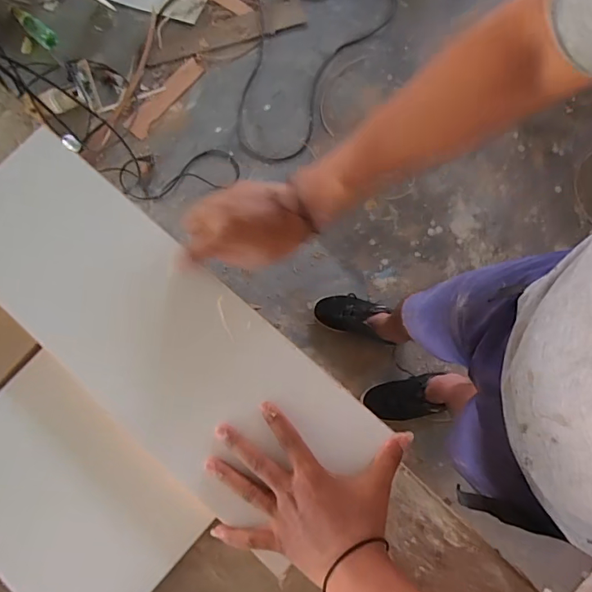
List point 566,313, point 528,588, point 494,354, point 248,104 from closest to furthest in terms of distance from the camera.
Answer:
point 566,313 < point 528,588 < point 494,354 < point 248,104

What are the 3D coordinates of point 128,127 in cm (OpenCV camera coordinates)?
(-53.3, -53.6, 143.2)

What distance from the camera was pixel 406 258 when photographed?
4.283 ft

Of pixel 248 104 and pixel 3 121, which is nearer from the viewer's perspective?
pixel 3 121

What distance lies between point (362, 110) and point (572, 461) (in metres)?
1.353

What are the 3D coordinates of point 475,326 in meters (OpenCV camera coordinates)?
(0.233, 0.040, 0.577)

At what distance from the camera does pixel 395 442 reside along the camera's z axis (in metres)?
0.405

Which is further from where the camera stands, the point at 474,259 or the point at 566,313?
the point at 474,259

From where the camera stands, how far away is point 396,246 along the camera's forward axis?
1326mm

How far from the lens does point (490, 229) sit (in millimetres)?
1313

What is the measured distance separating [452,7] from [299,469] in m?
1.706

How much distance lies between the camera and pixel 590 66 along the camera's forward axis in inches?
10.93

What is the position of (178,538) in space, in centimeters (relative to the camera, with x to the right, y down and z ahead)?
(-10.8, 22.4, 41.7)

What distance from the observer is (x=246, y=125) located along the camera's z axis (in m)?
1.336

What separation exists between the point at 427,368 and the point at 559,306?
0.871m

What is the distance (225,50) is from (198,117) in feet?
0.842

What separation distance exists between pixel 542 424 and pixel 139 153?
1.371m

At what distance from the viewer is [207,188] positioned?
4.397 feet

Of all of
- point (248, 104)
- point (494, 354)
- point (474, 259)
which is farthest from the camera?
point (248, 104)

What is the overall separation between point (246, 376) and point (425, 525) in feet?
0.740

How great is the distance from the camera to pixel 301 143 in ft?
4.510

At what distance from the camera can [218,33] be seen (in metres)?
1.489
